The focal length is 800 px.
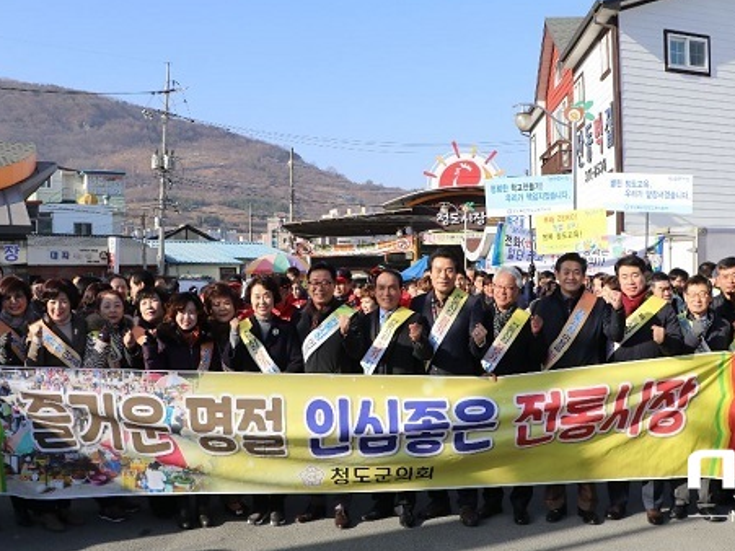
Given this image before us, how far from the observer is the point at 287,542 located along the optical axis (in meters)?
5.18

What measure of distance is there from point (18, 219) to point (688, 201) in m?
14.1

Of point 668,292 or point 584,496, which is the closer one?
point 584,496

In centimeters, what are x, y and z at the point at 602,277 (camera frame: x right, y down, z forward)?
(250, 3, 857)

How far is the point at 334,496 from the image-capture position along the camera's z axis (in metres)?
5.75

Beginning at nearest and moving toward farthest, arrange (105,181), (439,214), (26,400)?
(26,400)
(439,214)
(105,181)

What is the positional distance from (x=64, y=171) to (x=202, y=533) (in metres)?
65.3

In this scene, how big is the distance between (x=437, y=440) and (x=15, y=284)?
347cm

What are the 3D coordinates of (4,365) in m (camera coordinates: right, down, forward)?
(-2.44, 0.61, 5.38)

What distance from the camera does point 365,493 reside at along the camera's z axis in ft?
19.3

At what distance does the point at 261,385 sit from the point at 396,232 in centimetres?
3011

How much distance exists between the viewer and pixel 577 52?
789 inches

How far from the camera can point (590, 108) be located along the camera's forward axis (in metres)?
19.0

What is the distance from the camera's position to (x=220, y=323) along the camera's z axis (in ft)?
19.1

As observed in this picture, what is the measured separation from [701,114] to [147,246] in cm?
3347

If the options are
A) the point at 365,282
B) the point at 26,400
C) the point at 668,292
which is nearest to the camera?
the point at 26,400

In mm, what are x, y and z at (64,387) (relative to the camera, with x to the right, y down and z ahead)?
(-2005, 739, 5307)

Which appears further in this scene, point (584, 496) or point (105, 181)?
point (105, 181)

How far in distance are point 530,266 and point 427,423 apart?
920 centimetres

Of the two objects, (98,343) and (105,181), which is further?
(105,181)

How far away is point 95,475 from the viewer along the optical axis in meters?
5.32

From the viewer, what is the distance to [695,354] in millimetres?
5547

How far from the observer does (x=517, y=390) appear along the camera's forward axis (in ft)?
17.8
